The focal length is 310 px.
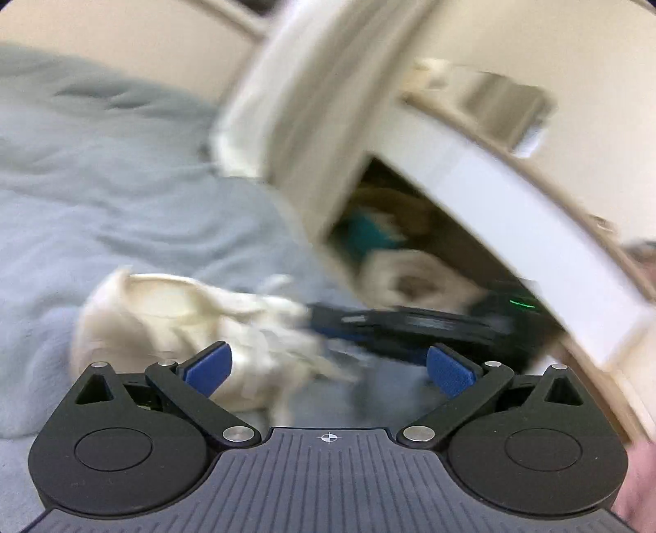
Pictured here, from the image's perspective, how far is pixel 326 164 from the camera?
1.877 feet

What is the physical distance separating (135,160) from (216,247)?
0.572 ft

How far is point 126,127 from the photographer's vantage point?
369mm

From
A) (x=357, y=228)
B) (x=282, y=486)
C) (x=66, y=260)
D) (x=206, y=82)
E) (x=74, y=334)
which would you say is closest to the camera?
(x=282, y=486)

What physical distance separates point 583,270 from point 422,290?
1.150 feet

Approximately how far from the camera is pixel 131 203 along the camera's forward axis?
285 mm

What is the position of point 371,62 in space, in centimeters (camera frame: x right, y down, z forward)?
(8.1, -38.0, 46.3)

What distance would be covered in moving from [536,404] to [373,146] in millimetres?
611

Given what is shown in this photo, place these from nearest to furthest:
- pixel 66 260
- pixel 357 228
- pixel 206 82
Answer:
1. pixel 66 260
2. pixel 206 82
3. pixel 357 228

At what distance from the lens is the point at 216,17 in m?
0.449

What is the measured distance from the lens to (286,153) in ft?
1.883

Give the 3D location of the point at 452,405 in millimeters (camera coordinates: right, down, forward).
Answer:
(32, 35, 70)

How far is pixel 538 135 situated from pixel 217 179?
3.608 ft

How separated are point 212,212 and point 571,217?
538mm

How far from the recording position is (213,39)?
485 millimetres

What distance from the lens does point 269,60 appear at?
480mm

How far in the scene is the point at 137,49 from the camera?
40.1cm

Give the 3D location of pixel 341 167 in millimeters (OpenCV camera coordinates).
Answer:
(28, -205, 589)

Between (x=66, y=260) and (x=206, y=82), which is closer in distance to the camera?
(x=66, y=260)

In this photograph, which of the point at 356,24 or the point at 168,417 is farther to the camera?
the point at 356,24

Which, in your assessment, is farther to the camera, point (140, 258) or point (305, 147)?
point (305, 147)

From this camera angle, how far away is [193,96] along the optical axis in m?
0.526

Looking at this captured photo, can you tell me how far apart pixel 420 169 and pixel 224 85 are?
0.475 meters
